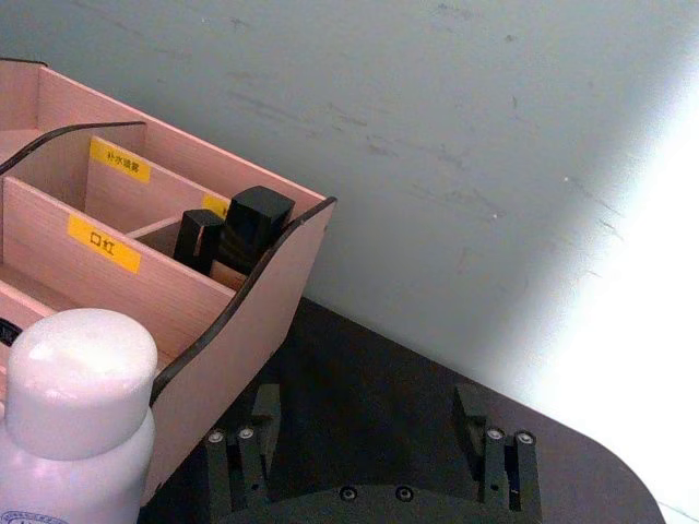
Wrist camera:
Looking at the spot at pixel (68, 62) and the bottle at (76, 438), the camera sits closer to the bottle at (76, 438).
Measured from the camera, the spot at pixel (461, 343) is 43.0 cm away.
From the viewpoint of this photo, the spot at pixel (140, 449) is 13.0 cm away.
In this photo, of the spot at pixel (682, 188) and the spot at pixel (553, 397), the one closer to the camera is the spot at pixel (682, 188).
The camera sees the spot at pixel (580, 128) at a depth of 33.9 cm.
